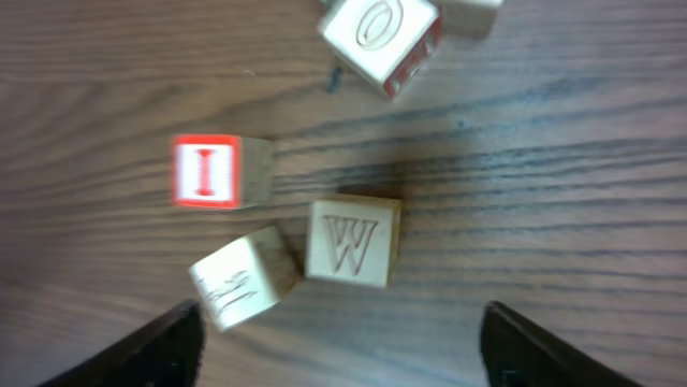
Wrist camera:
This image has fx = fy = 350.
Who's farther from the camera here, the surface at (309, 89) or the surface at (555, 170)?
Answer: surface at (309, 89)
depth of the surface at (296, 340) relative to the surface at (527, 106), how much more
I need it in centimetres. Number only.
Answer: 3.3
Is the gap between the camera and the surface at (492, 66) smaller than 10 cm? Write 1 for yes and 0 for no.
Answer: 0
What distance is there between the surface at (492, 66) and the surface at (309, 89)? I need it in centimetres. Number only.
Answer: 7.8
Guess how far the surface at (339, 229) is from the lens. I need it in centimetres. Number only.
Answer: 12.8
